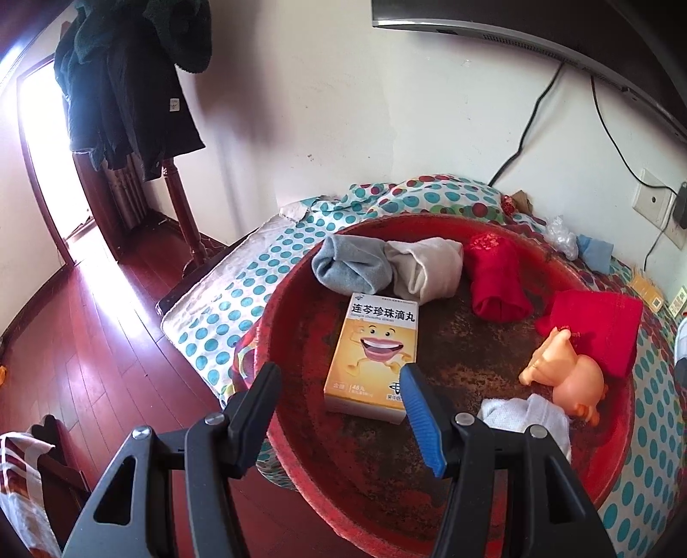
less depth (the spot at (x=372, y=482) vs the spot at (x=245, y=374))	The spot at (x=372, y=482).
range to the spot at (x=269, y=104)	23 inches.
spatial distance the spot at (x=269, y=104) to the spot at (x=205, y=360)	26 inches.
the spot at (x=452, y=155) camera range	16 inches.
